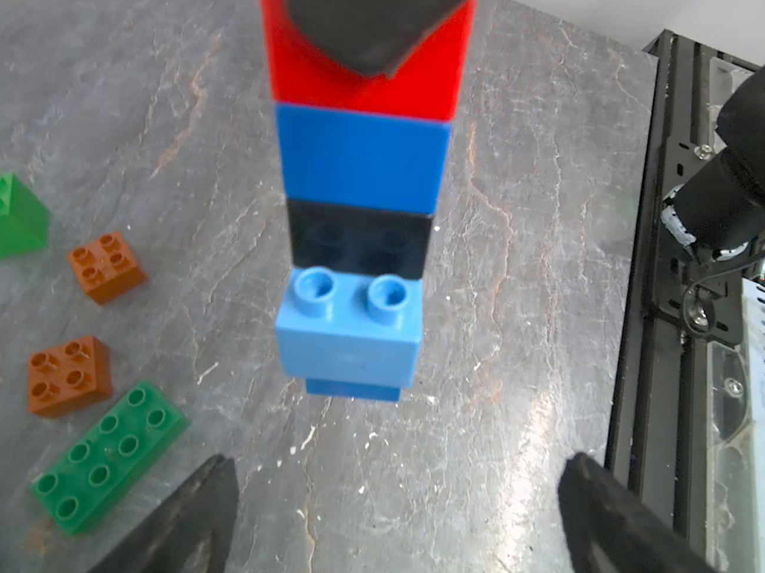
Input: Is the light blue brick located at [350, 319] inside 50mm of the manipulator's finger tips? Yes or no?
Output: Yes
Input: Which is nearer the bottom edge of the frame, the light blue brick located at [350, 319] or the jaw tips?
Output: The jaw tips
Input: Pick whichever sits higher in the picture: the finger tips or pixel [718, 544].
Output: The finger tips
